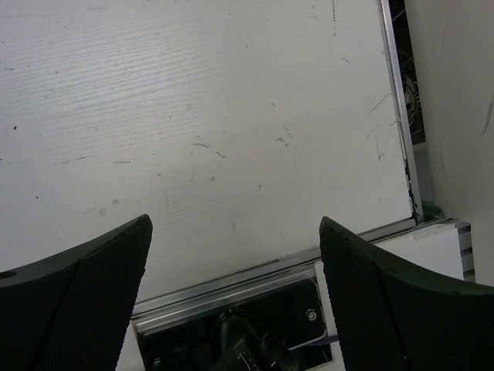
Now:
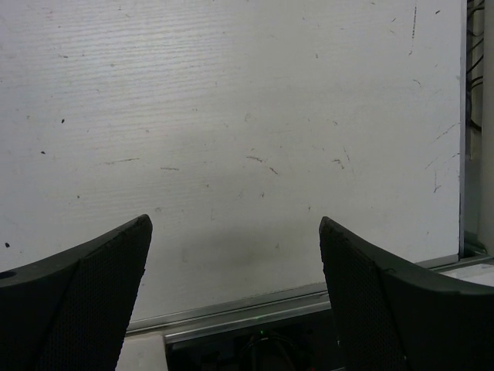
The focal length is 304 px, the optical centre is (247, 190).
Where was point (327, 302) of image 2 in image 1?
[291, 276]
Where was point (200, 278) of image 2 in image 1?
[163, 264]
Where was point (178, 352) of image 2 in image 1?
[148, 337]
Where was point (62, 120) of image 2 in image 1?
[15, 127]
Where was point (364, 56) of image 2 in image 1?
[291, 42]
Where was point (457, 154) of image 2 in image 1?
[394, 122]
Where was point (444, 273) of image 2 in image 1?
[402, 236]
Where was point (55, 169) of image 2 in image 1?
[12, 173]
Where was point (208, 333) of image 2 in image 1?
[177, 317]
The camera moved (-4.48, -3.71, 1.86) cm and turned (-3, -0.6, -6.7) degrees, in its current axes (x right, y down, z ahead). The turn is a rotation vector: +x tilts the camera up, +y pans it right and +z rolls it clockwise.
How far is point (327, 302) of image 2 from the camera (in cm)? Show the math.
In image 1: (291, 276)
Lens distortion: small
Corrected for the turn = (291, 276) rotated by (3, 0.6, 6.7) degrees = (284, 264)
Disparity in x = 284 − 327 = -43 px
Pixels from centre = 284 − 247 = 37 px
Depth = (focal length × move right − pixels from centre × move ahead) / disparity = (304 × (-4.48) − 37 × 1.86) / (-43) = (-1361.92 − 68.82) / (-43) = -1430.74 / (-43) = 33.3 cm
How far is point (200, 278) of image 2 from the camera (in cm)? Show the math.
In image 1: (163, 264)
Lens distortion: small
Corrected for the turn = (163, 264) rotated by (3, 0.6, 6.7) degrees = (160, 237)
Disparity in y = 237 − 278 = -41 px
Pixels from centre = 237 − 190 = 47 px
Depth = (focal length × move down − pixels from centre × move ahead) / disparity = (304 × (-3.71) − 47 × 1.86) / (-41) = (-1127.84 − 87.42) / (-41) = -1215.26 / (-41) = 29.6 cm
